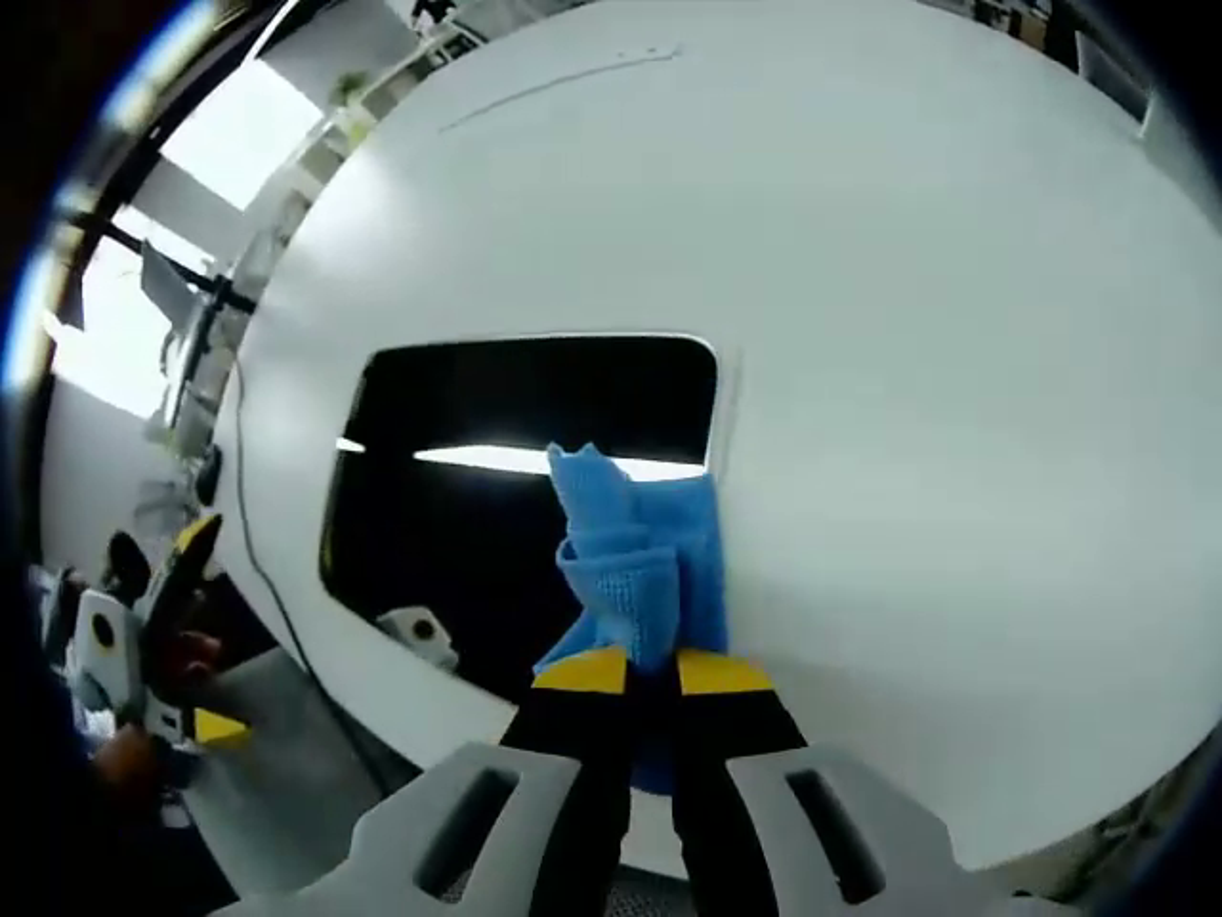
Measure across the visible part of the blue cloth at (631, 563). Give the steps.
Actual size ≈ 4.9 cm
Opposite edges: (631, 480), (631, 660)
Size in the image = 660 − 480 = 180 px
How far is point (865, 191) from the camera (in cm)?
14.5
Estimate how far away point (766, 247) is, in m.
0.155
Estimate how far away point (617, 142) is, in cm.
20.5
